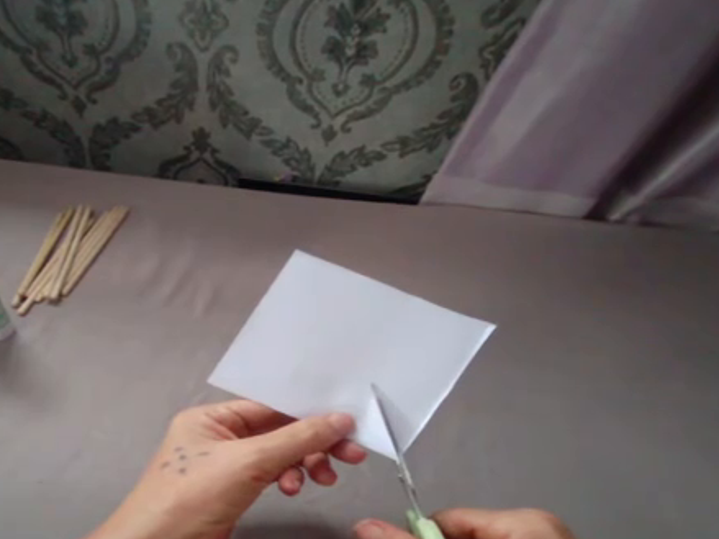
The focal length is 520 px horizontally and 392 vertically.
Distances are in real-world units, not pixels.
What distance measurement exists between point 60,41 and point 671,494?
876 millimetres

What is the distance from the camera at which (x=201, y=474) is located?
0.608ft

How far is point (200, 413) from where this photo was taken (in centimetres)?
22.5

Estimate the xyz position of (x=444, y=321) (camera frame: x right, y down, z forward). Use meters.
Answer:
(0.038, 0.035, 0.265)

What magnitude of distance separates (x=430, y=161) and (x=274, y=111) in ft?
0.762

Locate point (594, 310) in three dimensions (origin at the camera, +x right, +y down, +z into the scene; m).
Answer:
(0.218, 0.059, 0.566)

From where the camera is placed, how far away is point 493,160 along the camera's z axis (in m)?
0.710

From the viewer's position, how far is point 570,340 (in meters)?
0.503

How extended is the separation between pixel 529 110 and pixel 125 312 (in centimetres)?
51.3

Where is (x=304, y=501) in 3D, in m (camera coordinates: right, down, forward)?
(-0.031, 0.180, 0.280)

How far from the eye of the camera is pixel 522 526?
22.0 cm

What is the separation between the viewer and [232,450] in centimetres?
19.8

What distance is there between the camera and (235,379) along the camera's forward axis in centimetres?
24.1

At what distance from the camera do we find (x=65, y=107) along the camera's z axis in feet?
2.428

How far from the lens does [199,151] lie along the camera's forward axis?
0.796 metres

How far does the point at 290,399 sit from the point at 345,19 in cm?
63.1
